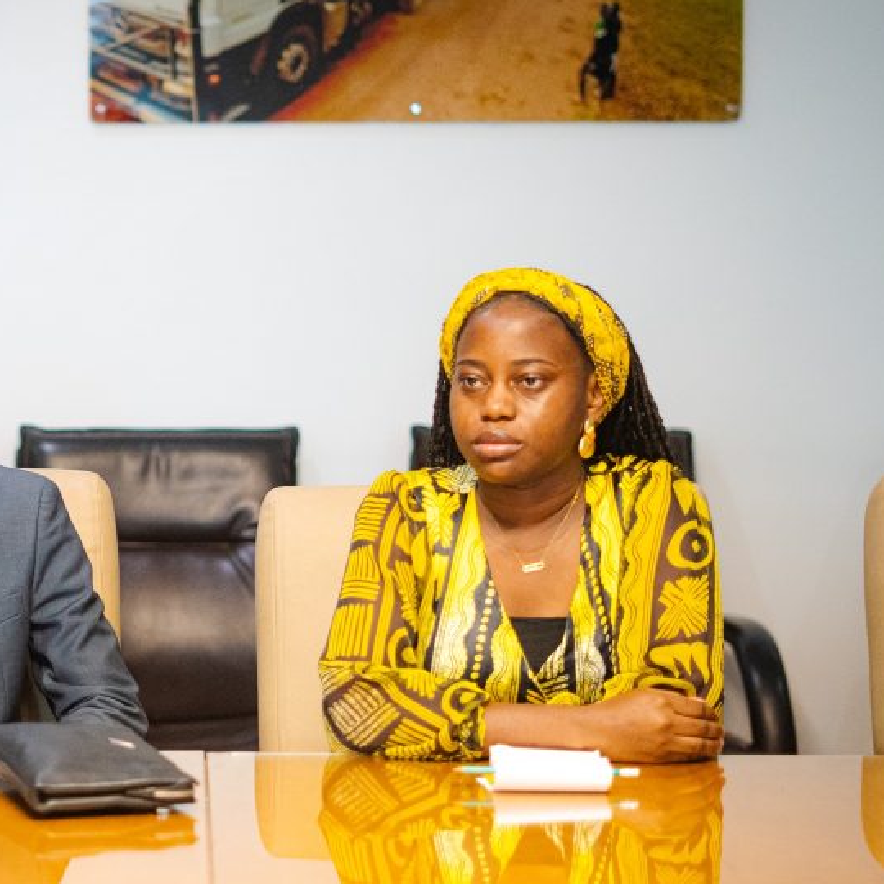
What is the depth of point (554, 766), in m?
1.69
